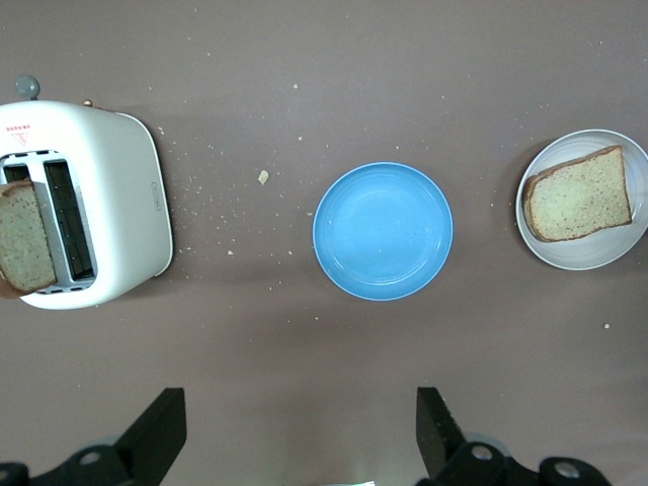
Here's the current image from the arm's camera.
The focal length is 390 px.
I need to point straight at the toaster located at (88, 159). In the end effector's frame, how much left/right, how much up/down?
23.6 cm to the left, then 13.2 cm up.
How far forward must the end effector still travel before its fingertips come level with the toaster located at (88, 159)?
24.7 cm.
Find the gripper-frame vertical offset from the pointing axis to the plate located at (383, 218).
6.9 cm up.
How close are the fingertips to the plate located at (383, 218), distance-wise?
42.7 cm.
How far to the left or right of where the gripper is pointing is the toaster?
23.6 cm to the left.
